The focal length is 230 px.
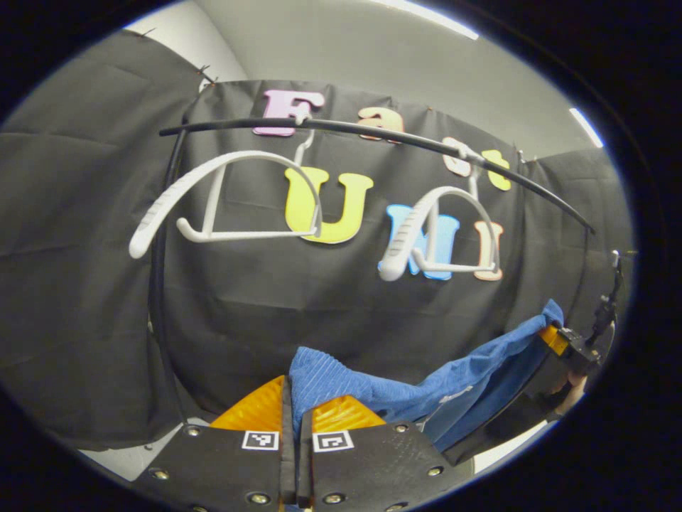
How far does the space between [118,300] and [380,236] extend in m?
0.967

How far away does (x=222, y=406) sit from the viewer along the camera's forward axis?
0.720 m

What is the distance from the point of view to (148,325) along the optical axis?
56.8cm

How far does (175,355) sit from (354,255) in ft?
2.847

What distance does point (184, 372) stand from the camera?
2.235 ft

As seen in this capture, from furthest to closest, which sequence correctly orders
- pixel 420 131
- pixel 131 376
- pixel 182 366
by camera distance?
pixel 420 131
pixel 182 366
pixel 131 376

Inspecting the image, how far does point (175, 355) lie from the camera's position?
667mm

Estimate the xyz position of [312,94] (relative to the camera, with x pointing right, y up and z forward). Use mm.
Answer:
(-77, 861, 807)

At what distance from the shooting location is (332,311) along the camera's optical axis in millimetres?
783

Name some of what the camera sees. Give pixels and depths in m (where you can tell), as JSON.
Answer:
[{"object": "black curved metal rail", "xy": [373, 131], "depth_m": 0.260}, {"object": "blue ribbed knit garment", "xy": [409, 391]}]

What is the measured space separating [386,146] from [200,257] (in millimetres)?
910

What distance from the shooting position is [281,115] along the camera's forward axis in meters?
0.795

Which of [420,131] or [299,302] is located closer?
[299,302]

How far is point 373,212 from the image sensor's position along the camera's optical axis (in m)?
0.862

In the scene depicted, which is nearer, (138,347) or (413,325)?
(138,347)

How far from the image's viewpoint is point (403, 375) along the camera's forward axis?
829 mm

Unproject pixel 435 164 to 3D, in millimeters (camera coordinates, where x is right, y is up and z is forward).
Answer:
(455, 466, 910)

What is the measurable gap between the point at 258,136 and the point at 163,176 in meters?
0.445
